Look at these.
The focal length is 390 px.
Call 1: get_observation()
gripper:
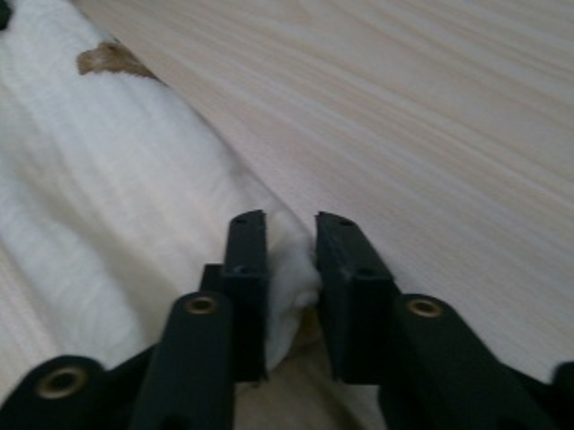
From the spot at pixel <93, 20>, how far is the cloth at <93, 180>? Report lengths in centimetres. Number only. 10.4
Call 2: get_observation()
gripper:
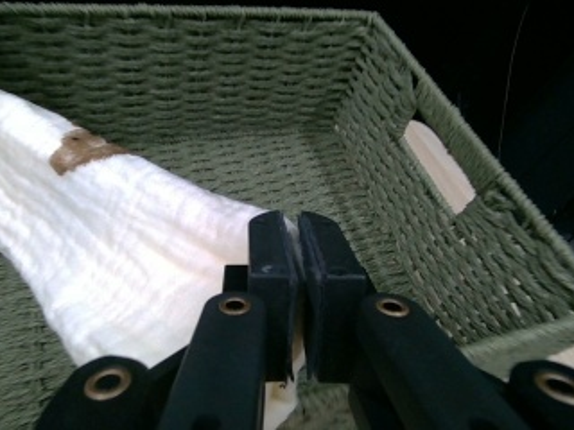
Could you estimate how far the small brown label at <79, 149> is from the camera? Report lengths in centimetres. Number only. 15.5
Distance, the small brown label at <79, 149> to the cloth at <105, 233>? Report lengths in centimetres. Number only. 4.0
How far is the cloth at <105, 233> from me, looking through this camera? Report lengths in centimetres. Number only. 14.5
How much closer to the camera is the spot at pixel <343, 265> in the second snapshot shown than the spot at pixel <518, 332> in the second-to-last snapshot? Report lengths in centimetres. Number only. 2.7
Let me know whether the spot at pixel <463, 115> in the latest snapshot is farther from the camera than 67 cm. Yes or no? Yes
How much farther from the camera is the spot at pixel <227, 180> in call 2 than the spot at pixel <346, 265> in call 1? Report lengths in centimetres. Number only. 25.6
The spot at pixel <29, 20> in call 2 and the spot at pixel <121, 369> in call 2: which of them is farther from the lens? spot at pixel <29, 20> in call 2
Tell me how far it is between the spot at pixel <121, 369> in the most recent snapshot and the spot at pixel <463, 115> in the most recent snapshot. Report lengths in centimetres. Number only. 150.2
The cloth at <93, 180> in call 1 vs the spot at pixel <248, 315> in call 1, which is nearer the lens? spot at pixel <248, 315> in call 1
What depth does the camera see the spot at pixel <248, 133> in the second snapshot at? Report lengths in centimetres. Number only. 36.8
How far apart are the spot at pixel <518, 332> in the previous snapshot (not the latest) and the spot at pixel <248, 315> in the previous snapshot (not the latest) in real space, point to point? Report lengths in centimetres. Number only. 7.6
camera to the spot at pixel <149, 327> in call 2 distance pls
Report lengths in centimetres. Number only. 12.2
